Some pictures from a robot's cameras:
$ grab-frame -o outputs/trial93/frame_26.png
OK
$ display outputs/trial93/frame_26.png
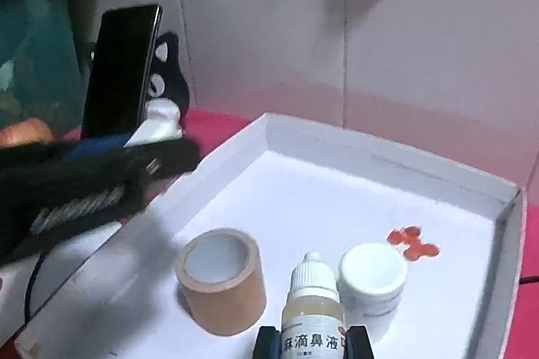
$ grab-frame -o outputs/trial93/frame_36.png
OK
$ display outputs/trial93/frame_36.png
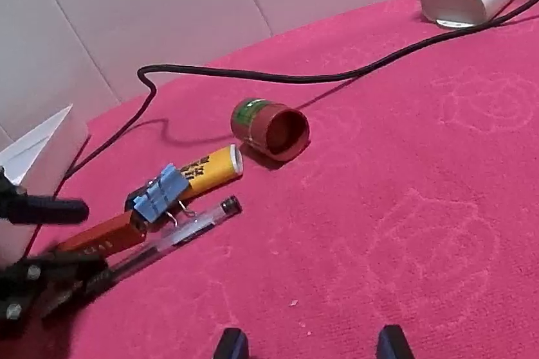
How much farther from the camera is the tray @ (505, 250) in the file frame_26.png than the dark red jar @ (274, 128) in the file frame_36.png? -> 6.9 centimetres
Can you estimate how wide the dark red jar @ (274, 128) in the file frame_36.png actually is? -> 2.8 centimetres
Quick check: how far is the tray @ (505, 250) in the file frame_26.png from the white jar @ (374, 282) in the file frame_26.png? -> 13.5 centimetres
